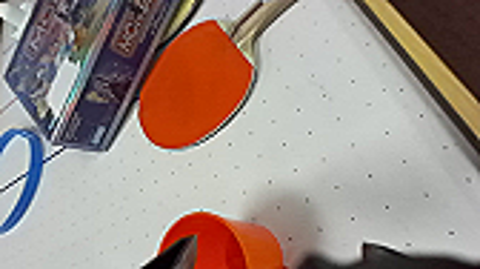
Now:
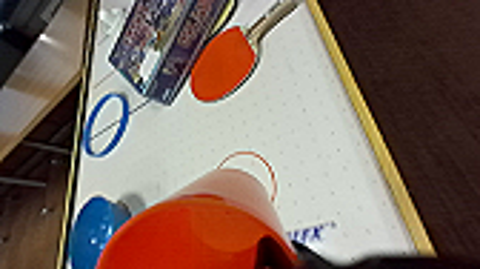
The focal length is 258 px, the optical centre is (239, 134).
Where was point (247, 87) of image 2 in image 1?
[242, 123]
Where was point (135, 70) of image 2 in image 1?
[41, 96]
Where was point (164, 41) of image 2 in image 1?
[86, 46]
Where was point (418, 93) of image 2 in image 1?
hidden
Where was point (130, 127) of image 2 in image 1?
[43, 184]
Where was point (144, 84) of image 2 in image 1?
[55, 121]
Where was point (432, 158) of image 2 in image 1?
hidden
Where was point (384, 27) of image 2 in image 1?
hidden
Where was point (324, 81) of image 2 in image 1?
[403, 116]
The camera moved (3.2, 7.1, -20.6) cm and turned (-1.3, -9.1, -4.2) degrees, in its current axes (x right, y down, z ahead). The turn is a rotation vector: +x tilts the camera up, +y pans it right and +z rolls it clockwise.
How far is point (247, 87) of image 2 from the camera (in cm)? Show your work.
Match in image 1: (242, 123)
Lens distortion: small
Corrected for the turn = (242, 123) rotated by (1.3, 9.1, 4.2) degrees = (284, 119)
Disparity in x = 284 - 247 = 37 px
Pixels from centre = 284 - 239 = 45 px
Depth = (focal length × move right - pixels from centre × move ahead) / disparity = (258 × 3.2 - 45 × (-20.6)) / 37 = (825.6 - (-927)) / 37 = 1752.6 / 37 = 47.4 cm
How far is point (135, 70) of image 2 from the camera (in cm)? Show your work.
Match in image 1: (41, 96)
Lens distortion: small
Corrected for the turn = (41, 96) rotated by (1.3, 9.1, 4.2) degrees = (102, 82)
Disparity in x = 102 - 135 = -33 px
Pixels from centre = 102 - 239 = -137 px
Depth = (focal length × move right - pixels from centre × move ahead) / disparity = (258 × 3.2 - (-137) × (-20.6)) / (-33) = (825.6 - 2822.2) / (-33) = -1996.6 / (-33) = 60.5 cm
